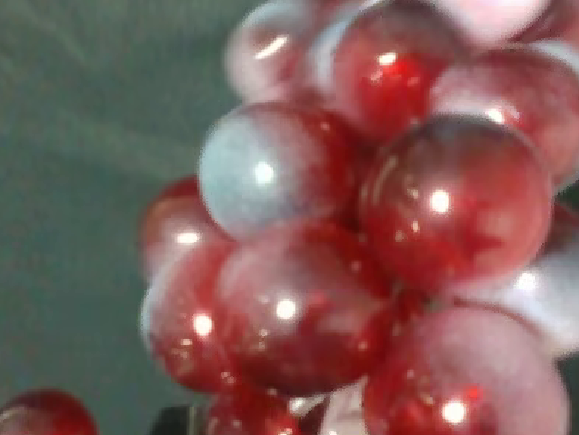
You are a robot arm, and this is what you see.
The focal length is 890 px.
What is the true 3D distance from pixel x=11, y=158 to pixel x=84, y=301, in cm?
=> 4.5
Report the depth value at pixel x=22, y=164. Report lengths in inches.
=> 9.3
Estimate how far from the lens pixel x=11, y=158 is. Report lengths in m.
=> 0.235
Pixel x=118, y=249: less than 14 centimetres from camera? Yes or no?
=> no
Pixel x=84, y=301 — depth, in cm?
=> 25.1
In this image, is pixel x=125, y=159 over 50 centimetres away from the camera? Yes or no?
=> no
